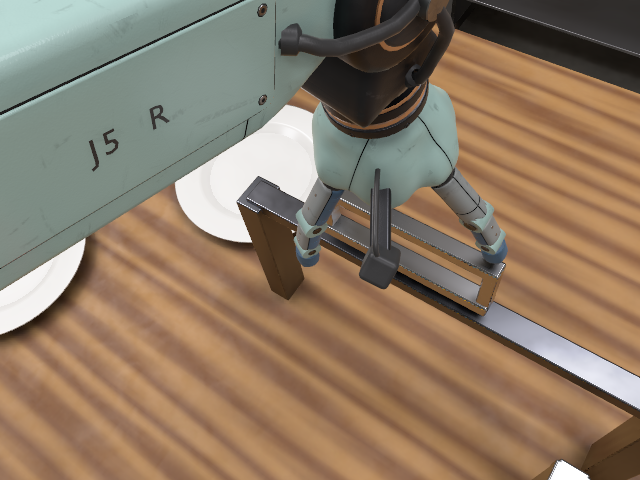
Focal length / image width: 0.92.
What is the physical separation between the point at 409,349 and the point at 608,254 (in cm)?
29.8

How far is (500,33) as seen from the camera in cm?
219.9

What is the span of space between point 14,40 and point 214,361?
0.668 m

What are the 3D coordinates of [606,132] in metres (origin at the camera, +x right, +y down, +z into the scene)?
(0.429, -0.161, 0.887)

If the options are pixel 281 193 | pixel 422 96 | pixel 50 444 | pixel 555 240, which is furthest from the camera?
pixel 555 240

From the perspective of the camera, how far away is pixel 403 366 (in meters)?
0.739

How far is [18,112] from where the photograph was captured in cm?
13.8

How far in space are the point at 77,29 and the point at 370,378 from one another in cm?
64.6

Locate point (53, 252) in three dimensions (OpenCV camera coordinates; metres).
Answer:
(-0.079, 0.004, 0.175)

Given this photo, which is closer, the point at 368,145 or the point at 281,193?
the point at 368,145

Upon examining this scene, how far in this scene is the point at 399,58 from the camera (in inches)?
9.81

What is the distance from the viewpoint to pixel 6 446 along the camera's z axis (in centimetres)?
73.8

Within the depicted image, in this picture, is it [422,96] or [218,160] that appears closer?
[422,96]

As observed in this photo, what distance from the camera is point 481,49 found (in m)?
0.998

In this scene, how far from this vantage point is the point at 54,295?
0.820 meters

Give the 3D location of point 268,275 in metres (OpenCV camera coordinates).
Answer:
(-0.066, 0.046, 0.760)

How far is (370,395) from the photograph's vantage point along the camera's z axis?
0.725 m

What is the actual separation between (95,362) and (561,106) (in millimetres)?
779

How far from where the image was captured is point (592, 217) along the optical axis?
81.8 centimetres

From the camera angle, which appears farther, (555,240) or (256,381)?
(555,240)

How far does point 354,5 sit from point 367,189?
0.155 metres

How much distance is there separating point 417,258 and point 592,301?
349 millimetres

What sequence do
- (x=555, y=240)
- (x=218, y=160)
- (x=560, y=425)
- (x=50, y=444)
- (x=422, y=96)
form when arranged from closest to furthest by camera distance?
(x=422, y=96), (x=560, y=425), (x=50, y=444), (x=555, y=240), (x=218, y=160)
